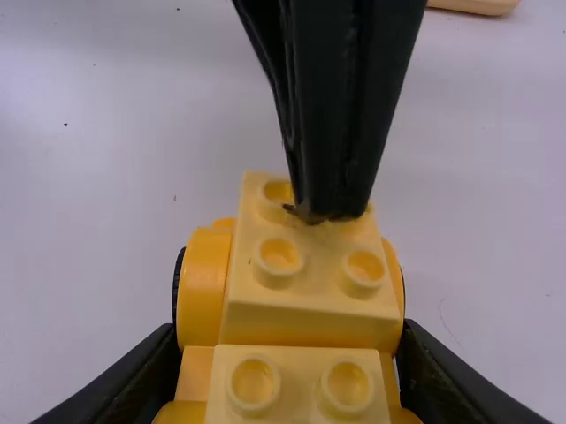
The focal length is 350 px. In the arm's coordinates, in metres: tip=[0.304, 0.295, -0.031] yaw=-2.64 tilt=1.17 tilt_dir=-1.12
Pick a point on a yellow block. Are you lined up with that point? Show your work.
Yellow block: at (307, 286)
Where the gripper would land if lowered vertically: (286, 343)
Gap right in the picture ≈ 0.000 m
Gap up in the picture ≈ -0.002 m
Picture right, in the arm's axes = (cos(yaw), sin(yaw)) = (cos(-2.64), sin(-2.64)) = (-0.877, -0.481)
Picture up, in the arm's axes = (-sin(yaw), cos(yaw)) = (0.481, -0.877)
Move = gap right × picture right + gap up × picture up = 0.000 × (-0.877, -0.481) + (-0.002) × (0.481, -0.877) = (-0.001, 0.002) m
New position = tip + move = (0.304, 0.295) + (-0.001, 0.002) = (0.303, 0.297) m
Length of the move = √((-0.001)² + 0.002²) = 0.002 m
Lined up (within 0.02 m)? 0.002 < 0.02, so yes
